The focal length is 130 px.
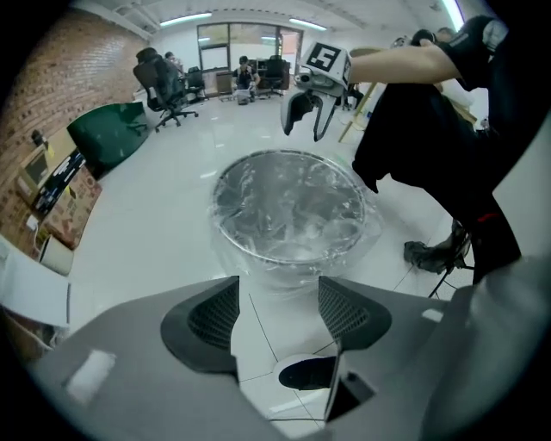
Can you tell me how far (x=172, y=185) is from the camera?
2.021 ft

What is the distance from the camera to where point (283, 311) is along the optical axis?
33.7cm

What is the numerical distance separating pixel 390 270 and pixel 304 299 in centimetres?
38.5

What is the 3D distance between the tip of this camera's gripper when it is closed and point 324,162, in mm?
240

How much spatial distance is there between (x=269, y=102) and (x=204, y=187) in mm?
2753

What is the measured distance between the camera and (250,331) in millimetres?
299

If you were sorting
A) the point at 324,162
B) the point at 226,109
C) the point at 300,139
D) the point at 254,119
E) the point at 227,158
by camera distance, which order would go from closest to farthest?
the point at 324,162 < the point at 227,158 < the point at 300,139 < the point at 254,119 < the point at 226,109

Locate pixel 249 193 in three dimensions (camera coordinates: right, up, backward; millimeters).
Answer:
(-56, 46, -252)

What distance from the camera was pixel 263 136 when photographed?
1008 millimetres

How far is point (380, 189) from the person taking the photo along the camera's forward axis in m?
0.705

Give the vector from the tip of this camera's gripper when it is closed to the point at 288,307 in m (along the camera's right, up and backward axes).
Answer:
(0.026, -0.219, -0.235)

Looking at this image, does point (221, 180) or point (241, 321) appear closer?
point (221, 180)

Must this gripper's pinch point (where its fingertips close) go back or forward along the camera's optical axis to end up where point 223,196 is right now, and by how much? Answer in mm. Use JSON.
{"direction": "forward", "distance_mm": 92}

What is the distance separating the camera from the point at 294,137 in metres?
1.033

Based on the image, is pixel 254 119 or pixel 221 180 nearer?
pixel 221 180

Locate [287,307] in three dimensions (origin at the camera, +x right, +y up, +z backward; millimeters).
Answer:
(31, -272, -344)

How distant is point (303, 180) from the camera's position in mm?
279

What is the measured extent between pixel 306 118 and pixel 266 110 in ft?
2.138

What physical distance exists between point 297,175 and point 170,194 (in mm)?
691

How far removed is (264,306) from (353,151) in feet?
4.232

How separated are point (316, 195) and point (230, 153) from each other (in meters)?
0.776

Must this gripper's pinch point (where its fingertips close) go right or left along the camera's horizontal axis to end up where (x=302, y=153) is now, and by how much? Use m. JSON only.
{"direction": "right", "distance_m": 0.047}

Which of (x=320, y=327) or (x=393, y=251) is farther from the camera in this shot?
(x=393, y=251)

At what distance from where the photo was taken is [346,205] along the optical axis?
0.769 feet

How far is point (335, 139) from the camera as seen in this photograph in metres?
1.109

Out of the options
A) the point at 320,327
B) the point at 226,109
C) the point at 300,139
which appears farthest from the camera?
the point at 226,109

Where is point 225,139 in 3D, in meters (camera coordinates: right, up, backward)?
(-0.443, 0.658, -0.961)
